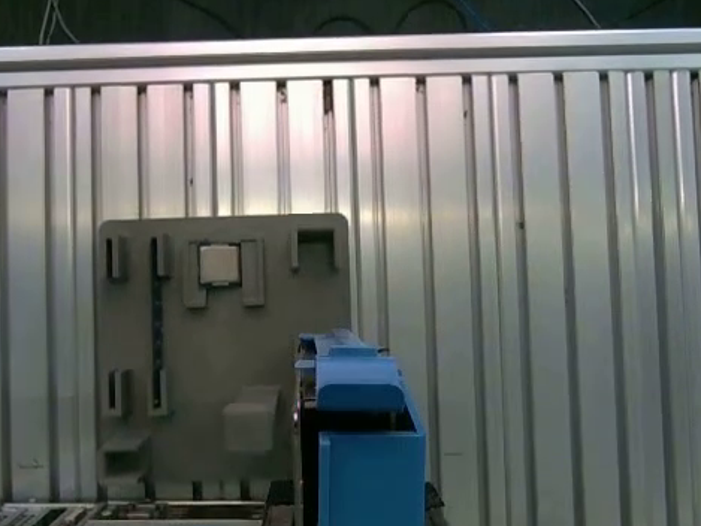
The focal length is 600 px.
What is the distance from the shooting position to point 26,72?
1.620 ft

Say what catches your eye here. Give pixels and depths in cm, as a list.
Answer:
- processor chip (218, 262): 47.8 cm
- fixture plate (223, 348): 48.2 cm

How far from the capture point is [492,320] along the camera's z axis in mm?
511

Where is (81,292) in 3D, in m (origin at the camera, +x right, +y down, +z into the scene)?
(-0.227, 0.025, 0.485)

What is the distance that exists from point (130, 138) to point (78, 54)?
0.09 m

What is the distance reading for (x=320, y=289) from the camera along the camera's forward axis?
19.38 inches

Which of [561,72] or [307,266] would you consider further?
[561,72]

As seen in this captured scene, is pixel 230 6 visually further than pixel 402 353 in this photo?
Yes

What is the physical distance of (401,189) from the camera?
51.4 cm

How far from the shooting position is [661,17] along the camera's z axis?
1.46 meters

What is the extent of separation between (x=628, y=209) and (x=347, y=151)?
247 mm

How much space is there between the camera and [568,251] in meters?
0.52

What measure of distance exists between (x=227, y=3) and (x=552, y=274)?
113.3 centimetres

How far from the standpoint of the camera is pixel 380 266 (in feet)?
1.67

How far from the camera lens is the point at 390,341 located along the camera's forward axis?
502 millimetres

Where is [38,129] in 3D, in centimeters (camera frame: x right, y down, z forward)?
(-26.8, -11.5, 49.3)

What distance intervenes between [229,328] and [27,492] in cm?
21.8

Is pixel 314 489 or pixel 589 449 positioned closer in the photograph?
pixel 314 489
